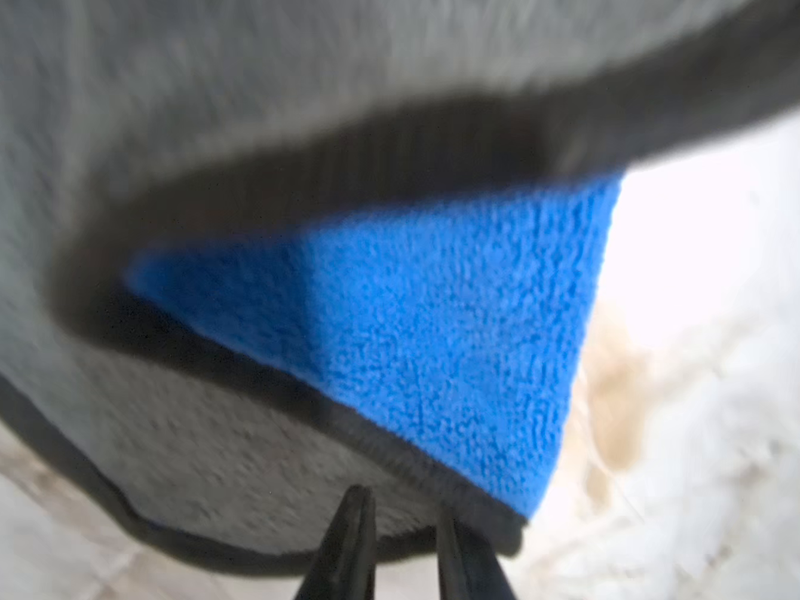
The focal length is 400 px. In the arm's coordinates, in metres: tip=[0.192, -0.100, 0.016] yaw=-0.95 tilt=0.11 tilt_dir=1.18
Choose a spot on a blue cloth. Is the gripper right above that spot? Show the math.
Blue cloth: pixel (425, 311)
Where the gripper would land: (410, 494)
Gap right in the image ≈ 0.003 m
Gap up in the image ≈ 0.046 m
Image right, in the arm's axes = (cos(yaw), sin(yaw)) = (cos(-0.95), sin(-0.95)) = (0.582, -0.813)
Image up, in the arm's axes = (-sin(yaw), cos(yaw)) = (0.813, 0.582)
Move = gap right × image right + gap up × image up = 0.003 × (0.582, -0.813) + 0.046 × (0.813, 0.582) = (0.039, 0.024) m
Goal = tip + move = (0.192, -0.100) + (0.039, 0.024) = (0.231, -0.076) m
Distance to move = √(0.039² + 0.024²) = 0.046 m
Lined up (within 0.02 m)? 0.046 ≥ 0.02, so no
